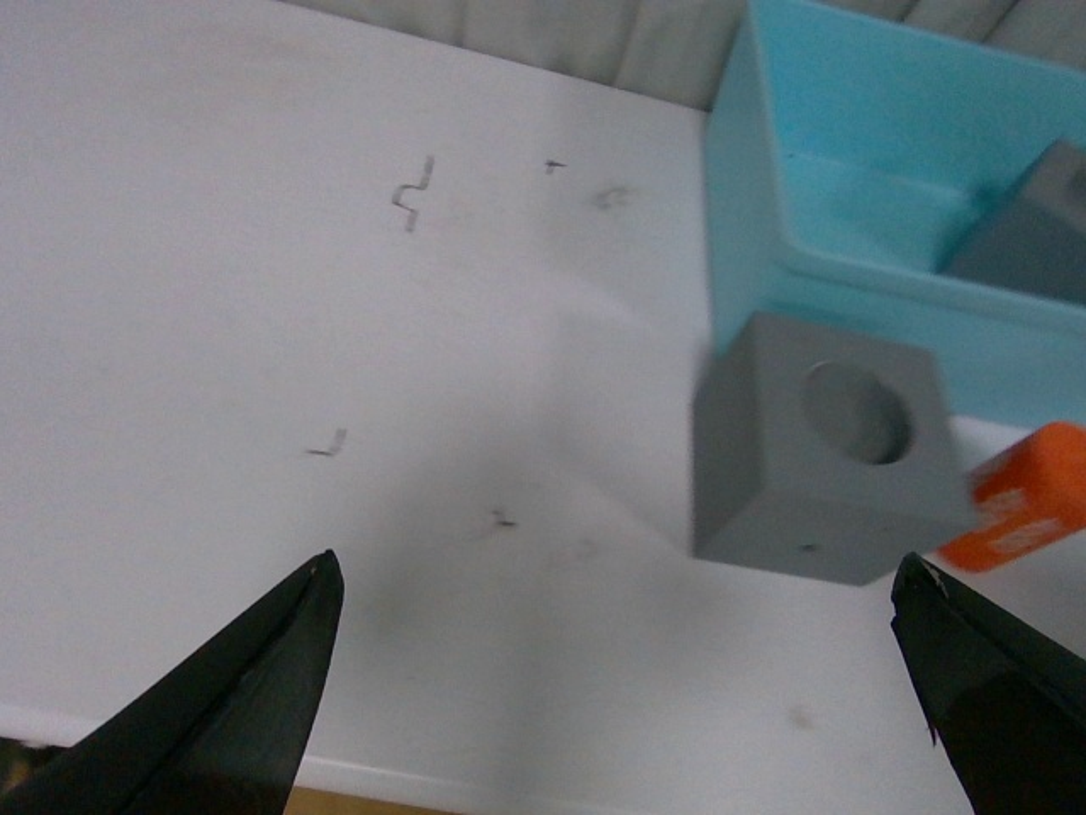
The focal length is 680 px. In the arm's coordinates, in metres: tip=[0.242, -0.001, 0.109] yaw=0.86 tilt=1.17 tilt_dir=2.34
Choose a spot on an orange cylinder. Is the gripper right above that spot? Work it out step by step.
Orange cylinder: at (1030, 488)
Where the gripper would land: (451, 774)
Error right in the picture ≈ 0.230 m
Error up in the picture ≈ 0.105 m
Picture right, in the arm's axes = (cos(yaw), sin(yaw)) = (cos(0.86), sin(0.86)) = (0.652, 0.758)
Picture up, in the arm's axes = (-sin(yaw), cos(yaw)) = (-0.758, 0.652)
Move = error right * picture right + error up * picture up = 0.230 * (0.652, 0.758) + 0.105 * (-0.758, 0.652) = (0.070, 0.243) m
Goal = tip + move = (0.242, -0.001) + (0.070, 0.243) = (0.312, 0.242) m
Distance to move = sqrt(0.070^2 + 0.243^2) = 0.253 m
Lined up (within 0.02 m)? 0.253 >= 0.02, so no
